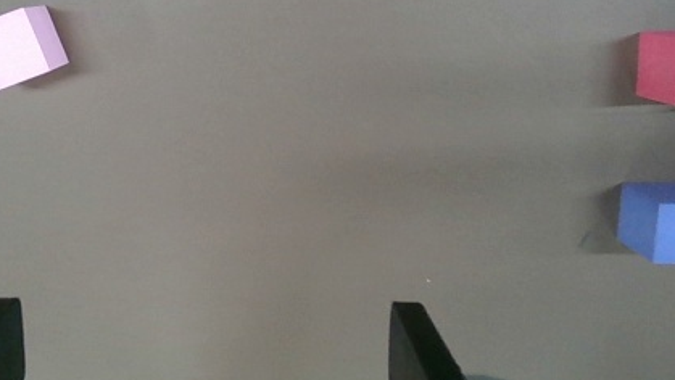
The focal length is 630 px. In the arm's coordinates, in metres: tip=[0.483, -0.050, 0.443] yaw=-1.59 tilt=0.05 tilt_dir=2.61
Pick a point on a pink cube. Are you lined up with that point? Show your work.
Pink cube: at (16, 45)
Going straight down, the gripper lands at: (247, 103)
Error right in the picture ≈ -0.198 m
Error up in the picture ≈ 0.063 m
Picture right, in the arm's axes = (cos(yaw), sin(yaw)) = (cos(-1.59), sin(-1.59)) = (-0.019, -1.000)
Picture up, in the arm's axes = (-sin(yaw), cos(yaw)) = (1.000, -0.019)
Move = error right × picture right + error up × picture up = -0.198 × (-0.019, -1.000) + 0.063 × (1.000, -0.019) = (0.067, 0.197) m
Goal = tip + move = (0.483, -0.050) + (0.067, 0.197) = (0.550, 0.147) m
Distance to move = √(0.067² + 0.197²) = 0.208 m
Lined up (within 0.02 m)? 0.208 ≥ 0.02, so no
